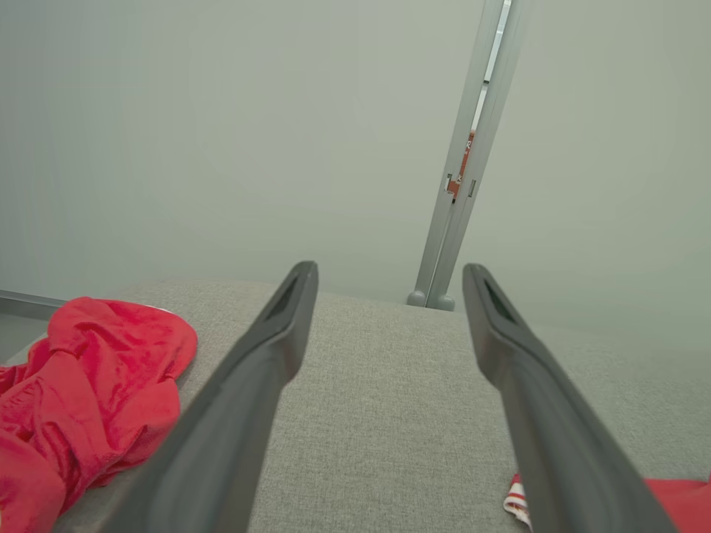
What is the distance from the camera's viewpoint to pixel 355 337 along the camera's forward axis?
15.54 inches

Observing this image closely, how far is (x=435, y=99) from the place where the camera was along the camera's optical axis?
25.29 inches

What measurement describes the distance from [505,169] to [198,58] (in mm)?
599

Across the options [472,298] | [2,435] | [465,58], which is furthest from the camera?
[465,58]

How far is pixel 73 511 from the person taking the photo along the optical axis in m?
0.214

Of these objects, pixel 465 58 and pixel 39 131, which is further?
pixel 39 131

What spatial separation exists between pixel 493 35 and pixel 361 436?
0.659 m

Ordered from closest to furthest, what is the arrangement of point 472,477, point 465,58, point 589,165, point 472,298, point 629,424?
point 472,298
point 472,477
point 629,424
point 465,58
point 589,165

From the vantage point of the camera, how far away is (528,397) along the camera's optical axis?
66 millimetres

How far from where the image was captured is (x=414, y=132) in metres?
0.668

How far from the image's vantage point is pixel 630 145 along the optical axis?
0.647m

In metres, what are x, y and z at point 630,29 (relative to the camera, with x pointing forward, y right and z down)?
(0.572, 0.479, -0.415)

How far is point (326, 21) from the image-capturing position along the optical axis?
0.604 metres

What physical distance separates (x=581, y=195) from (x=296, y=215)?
0.575 m

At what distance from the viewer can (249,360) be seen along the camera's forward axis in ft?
0.248

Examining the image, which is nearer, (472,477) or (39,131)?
(472,477)

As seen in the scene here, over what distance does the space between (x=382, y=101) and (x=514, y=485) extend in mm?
611

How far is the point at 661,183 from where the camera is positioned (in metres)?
0.670

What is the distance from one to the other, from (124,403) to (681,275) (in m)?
1.010

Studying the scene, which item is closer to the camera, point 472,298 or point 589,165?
point 472,298

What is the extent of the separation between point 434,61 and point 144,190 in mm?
612

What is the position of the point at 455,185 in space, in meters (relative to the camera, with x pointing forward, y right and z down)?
(0.703, 0.198, -0.161)

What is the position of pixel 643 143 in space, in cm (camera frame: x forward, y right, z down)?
(64.4, 55.2, -23.7)
